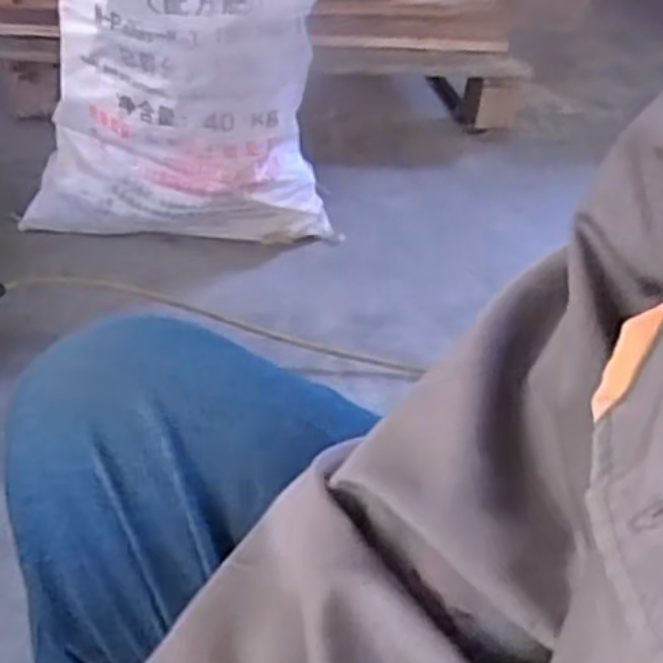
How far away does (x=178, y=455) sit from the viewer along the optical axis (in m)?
0.44

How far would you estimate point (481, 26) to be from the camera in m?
1.64

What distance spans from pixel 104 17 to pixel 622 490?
3.288 ft

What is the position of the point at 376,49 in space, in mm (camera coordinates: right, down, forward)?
(81, -512, 1597)

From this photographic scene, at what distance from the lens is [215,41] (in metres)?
1.04

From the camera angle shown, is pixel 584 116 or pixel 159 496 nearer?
pixel 159 496

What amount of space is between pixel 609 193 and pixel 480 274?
118.4 centimetres

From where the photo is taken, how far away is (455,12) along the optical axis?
1.58 metres

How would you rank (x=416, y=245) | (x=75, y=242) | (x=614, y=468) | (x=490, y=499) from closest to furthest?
(x=614, y=468) < (x=490, y=499) < (x=75, y=242) < (x=416, y=245)

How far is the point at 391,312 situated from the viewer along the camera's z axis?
1.38 metres

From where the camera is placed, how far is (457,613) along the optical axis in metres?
0.32

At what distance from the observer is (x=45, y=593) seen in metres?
0.46

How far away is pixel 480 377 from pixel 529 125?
1588mm

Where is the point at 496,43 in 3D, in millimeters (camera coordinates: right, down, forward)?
(311, -551, 1702)

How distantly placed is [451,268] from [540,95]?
1.929ft

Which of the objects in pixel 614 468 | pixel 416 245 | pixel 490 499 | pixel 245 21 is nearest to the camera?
pixel 614 468

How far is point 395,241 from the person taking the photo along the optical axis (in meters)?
1.45

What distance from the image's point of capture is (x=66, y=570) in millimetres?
452

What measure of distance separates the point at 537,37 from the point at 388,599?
5.382 feet

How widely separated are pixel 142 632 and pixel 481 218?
120.3 cm

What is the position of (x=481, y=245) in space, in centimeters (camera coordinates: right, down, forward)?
(24.1, -14.6, 150.1)

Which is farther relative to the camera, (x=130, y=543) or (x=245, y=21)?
(x=245, y=21)

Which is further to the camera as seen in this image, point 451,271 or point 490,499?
point 451,271
